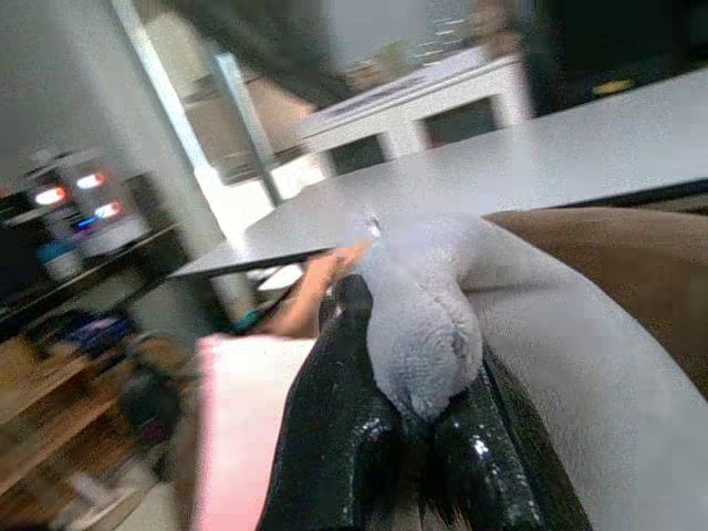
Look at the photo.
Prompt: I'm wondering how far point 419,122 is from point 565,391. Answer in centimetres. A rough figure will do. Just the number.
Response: 126

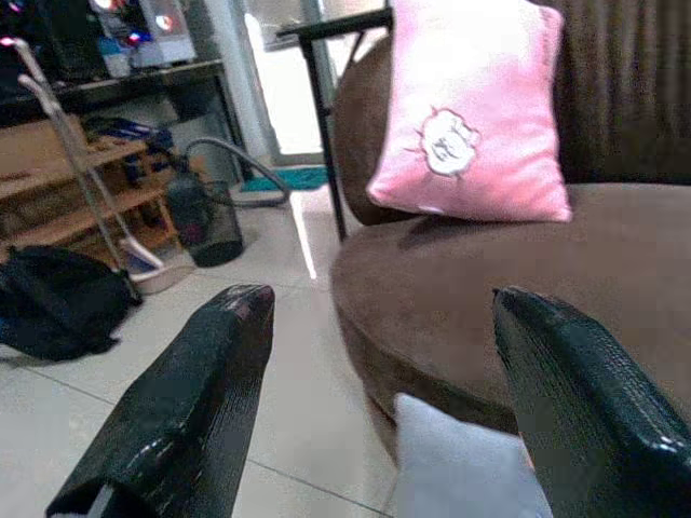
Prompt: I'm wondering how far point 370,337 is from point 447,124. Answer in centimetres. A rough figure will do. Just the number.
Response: 29

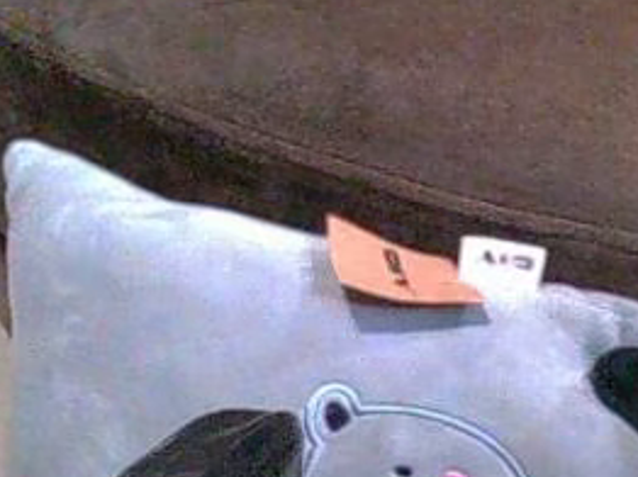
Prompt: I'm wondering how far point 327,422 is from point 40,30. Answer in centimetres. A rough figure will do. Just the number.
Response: 20

